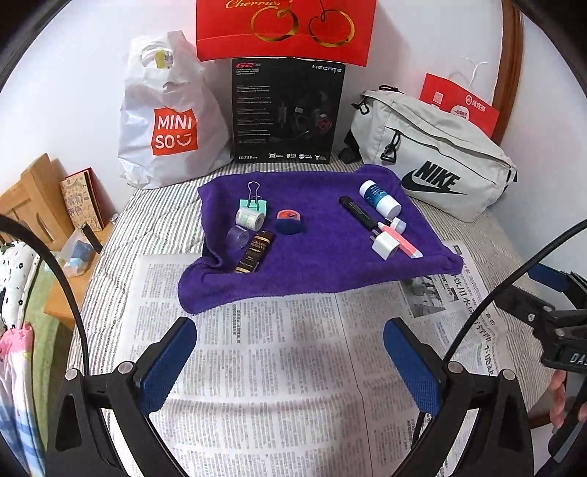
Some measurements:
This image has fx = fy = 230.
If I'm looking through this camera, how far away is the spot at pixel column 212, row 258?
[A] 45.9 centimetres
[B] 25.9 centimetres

B

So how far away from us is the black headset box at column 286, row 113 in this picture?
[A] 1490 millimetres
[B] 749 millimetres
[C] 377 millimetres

C

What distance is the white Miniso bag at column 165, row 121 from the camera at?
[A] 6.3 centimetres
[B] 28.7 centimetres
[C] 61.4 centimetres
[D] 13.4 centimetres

B

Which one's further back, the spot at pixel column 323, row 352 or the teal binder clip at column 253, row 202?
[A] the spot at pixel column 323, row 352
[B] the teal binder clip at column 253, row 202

B

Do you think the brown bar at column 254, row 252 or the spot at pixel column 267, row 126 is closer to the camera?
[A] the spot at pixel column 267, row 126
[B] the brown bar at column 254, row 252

B

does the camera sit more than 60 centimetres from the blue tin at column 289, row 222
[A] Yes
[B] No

B

